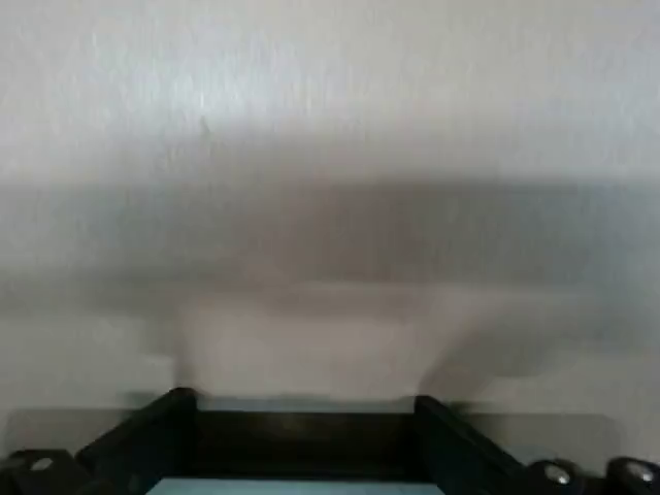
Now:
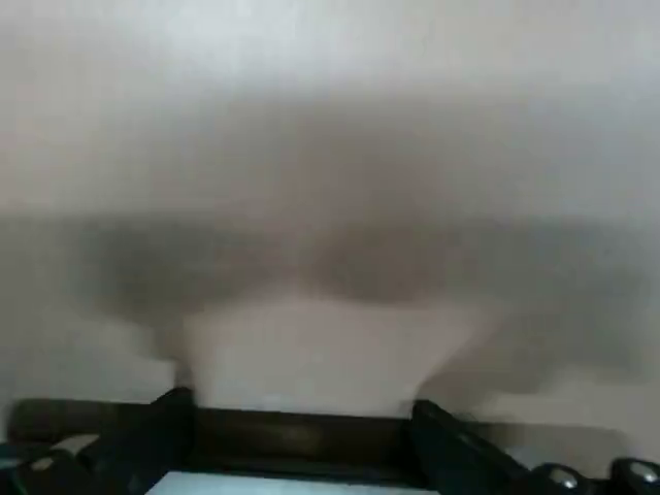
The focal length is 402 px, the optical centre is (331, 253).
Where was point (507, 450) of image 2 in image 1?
on the gripper
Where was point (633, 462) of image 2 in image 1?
on the gripper
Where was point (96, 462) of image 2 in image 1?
on the gripper
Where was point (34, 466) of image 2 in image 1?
on the gripper
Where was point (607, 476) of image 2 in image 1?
on the gripper
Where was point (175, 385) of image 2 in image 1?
on the gripper
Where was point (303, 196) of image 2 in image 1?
out of view
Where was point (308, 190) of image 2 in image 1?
out of view
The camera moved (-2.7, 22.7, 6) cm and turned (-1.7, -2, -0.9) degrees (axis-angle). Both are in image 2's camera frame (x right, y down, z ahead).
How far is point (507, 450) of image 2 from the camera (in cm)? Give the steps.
Match in image 1: it moves with the camera, so can't triangulate
Depth by eye ≈ 9.4 cm
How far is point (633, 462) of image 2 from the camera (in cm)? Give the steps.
Match in image 1: it moves with the camera, so can't triangulate
Depth by eye ≈ 8.9 cm
